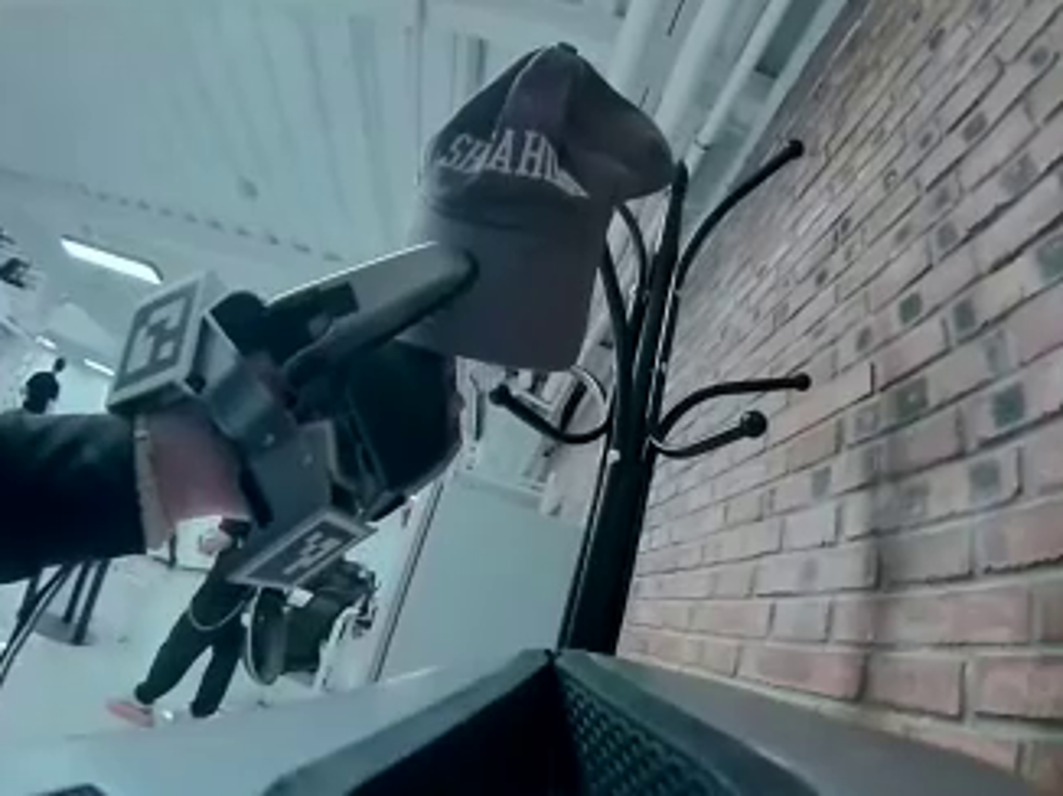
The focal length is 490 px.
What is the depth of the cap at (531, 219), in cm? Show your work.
True span ~ 11.1 cm
Edge pixels: (428, 164), (600, 257)
Span in the image = sqrt((600 - 428)**2 + (257 - 164)**2) = 196 px
Distance = focal length * true span / span in the image = 490 * 11.1 / 196 = 27.8 cm
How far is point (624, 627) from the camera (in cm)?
111.6
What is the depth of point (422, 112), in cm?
196.4
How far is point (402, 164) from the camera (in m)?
2.324
